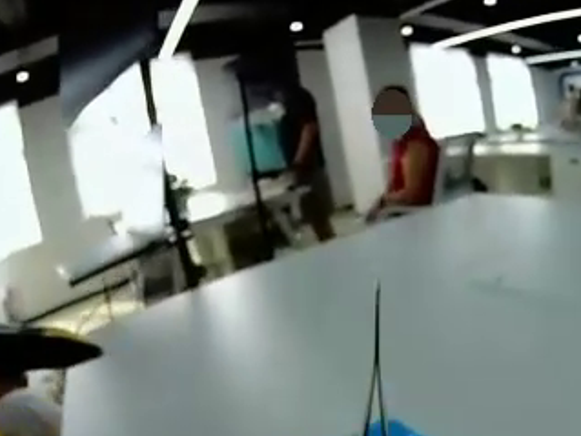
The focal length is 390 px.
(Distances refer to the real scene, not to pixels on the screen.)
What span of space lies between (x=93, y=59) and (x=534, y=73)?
20.396ft

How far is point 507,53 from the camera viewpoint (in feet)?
16.138

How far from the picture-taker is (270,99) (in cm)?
202.5

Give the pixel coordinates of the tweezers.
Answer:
(376, 352)

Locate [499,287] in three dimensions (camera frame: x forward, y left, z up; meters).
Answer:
(0.466, -0.285, -0.092)

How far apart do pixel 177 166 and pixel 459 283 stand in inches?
159.35

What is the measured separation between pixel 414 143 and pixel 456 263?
1.308 m

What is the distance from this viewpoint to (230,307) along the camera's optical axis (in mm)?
634

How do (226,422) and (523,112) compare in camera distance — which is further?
(523,112)

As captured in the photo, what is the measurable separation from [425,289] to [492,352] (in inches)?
7.84

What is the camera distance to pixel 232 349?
0.484 meters

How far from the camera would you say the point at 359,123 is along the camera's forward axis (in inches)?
157.04

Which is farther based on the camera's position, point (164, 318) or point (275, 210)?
point (275, 210)

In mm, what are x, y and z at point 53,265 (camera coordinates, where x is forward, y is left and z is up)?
(3651, 2631, -419)

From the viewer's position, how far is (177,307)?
0.698 metres

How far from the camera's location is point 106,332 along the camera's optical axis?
652mm

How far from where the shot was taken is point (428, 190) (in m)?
1.746

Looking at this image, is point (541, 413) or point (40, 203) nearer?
point (541, 413)
